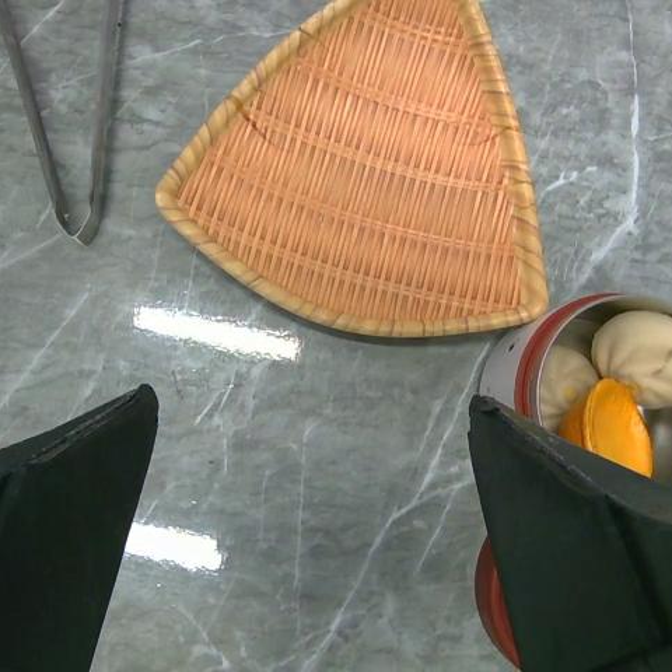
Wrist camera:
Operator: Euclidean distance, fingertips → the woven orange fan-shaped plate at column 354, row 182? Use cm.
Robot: 22.9 cm
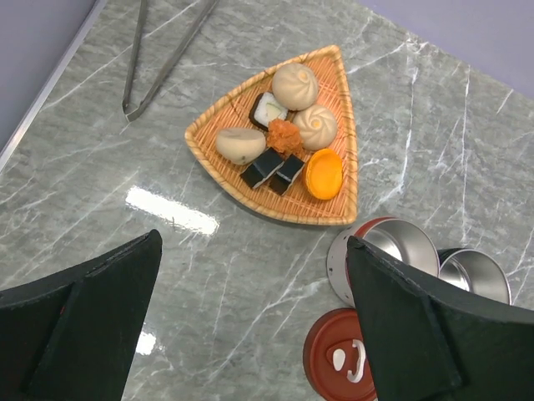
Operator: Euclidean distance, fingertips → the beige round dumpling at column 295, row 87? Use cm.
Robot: 28.6 cm
